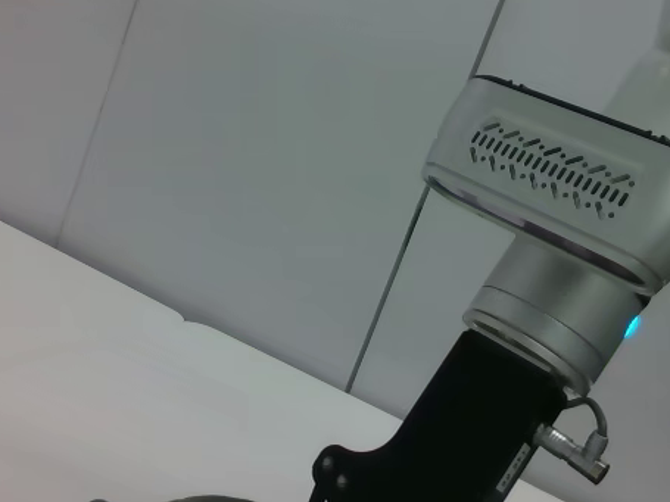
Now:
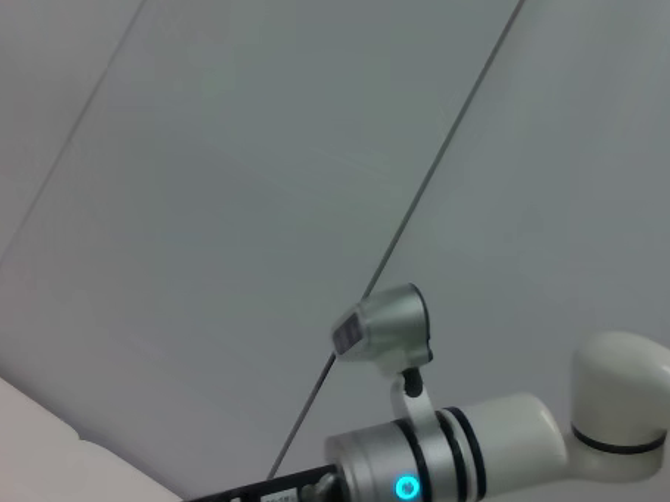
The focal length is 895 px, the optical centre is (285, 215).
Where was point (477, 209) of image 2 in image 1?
[551, 49]
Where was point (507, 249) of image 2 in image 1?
[586, 86]
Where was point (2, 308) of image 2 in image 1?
[92, 207]
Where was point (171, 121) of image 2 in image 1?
[226, 1]
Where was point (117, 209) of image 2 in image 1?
[185, 98]
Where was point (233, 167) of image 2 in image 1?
[294, 39]
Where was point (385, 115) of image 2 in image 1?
out of view
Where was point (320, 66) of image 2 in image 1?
out of view
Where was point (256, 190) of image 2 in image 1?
[321, 60]
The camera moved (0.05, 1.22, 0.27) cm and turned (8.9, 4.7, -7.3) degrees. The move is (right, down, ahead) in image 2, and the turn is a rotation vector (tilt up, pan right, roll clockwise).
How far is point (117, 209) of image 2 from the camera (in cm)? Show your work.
Same point in image 1: (185, 98)
Lens distortion: small
With the camera's turn undone = (185, 98) rotated by (-8.9, -4.7, 7.3) degrees = (118, 220)
Parallax in y = 220 - 209 = 11 px
Pixels from centre = 220 - 215 = 5 px
Depth = (focal length × move down - pixels from centre × move ahead) / parallax = (895 × 1.22 - 5 × 0.27) / 11 = (1091.9 - 1.35) / 11 = 1090.55 / 11 = 99.1 cm
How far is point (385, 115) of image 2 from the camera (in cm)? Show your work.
Same point in image 1: out of view, so can't triangulate
Depth ≈ 90.6 cm
